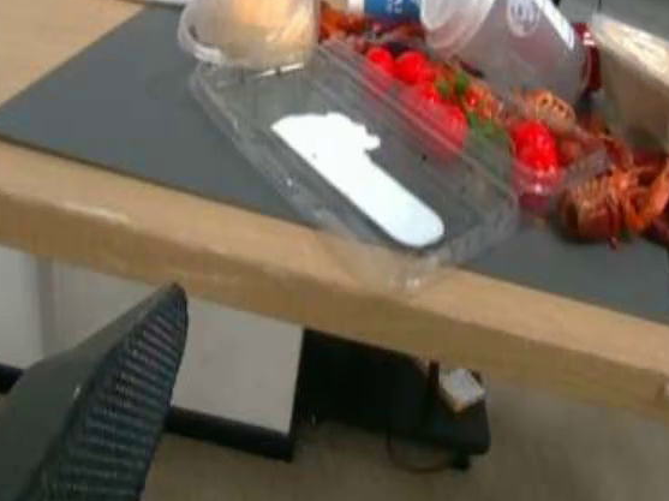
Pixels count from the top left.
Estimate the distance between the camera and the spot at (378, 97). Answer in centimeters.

The depth is 37.4 cm.

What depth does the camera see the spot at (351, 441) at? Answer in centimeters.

The depth is 124.5 cm.

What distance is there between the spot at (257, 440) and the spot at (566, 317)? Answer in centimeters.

About 95.7 cm apart.

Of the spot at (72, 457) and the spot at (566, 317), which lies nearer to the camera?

The spot at (72, 457) sits closer.

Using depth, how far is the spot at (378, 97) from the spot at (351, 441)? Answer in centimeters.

Estimated: 95.0 cm.

